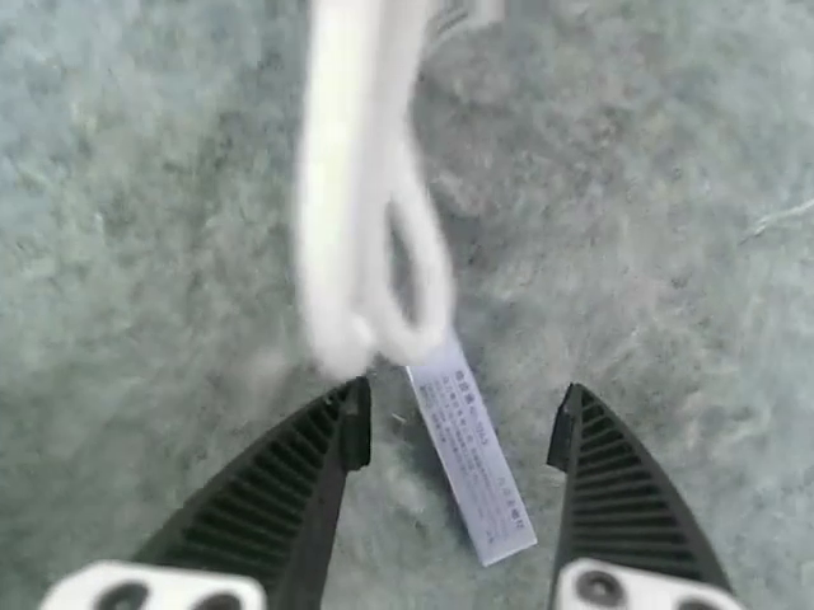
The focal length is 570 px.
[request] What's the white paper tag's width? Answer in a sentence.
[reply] I'd put it at 1.6 centimetres.
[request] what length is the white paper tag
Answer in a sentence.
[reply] It's 5.8 centimetres long.
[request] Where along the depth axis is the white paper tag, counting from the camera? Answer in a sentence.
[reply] Its depth is about 14.9 centimetres.
